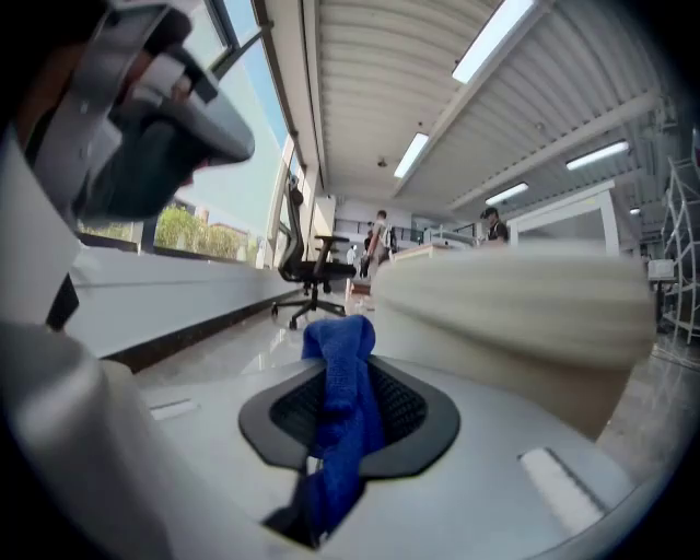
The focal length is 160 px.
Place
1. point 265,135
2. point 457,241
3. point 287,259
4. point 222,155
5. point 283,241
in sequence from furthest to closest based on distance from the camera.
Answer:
1. point 457,241
2. point 283,241
3. point 265,135
4. point 287,259
5. point 222,155

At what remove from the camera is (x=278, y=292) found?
1.72 meters

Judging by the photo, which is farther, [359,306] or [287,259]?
[359,306]

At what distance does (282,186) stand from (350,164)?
6.334ft

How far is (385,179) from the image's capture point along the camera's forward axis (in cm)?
370.3

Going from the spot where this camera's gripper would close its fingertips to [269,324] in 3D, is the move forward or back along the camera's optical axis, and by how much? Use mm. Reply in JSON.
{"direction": "forward", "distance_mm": 939}

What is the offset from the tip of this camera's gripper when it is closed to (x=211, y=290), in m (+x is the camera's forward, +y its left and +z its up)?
(0.581, 0.714, -0.022)

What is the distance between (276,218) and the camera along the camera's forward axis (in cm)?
205.4

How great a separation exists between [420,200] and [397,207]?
705 mm

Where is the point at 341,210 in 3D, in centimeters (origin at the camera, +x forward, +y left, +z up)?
(460.2, 33.4, 189.4)

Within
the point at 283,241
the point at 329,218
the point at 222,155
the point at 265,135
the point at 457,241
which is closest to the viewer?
the point at 222,155

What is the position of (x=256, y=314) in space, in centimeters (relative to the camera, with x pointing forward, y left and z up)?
(119.5, 77.6, -31.2)

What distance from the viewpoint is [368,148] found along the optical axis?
267.8 cm

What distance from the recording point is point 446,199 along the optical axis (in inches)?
160.28

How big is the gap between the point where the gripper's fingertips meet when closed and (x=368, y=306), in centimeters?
200.3

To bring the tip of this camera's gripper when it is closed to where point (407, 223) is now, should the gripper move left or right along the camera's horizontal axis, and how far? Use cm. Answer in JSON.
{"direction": "right", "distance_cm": 159.6}

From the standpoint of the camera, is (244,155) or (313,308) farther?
(313,308)

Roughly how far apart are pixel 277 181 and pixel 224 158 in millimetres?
2457

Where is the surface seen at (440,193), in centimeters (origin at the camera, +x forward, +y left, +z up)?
(384.0, -231.7, 220.4)

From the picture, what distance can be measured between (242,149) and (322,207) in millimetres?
3163

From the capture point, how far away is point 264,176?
163.8cm

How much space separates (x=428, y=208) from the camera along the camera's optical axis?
14.203ft

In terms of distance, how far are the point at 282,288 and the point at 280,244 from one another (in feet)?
2.67

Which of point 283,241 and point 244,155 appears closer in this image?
point 244,155

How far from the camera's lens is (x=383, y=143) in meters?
2.51

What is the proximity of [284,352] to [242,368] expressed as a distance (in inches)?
8.56

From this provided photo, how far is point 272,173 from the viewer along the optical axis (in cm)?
183.3
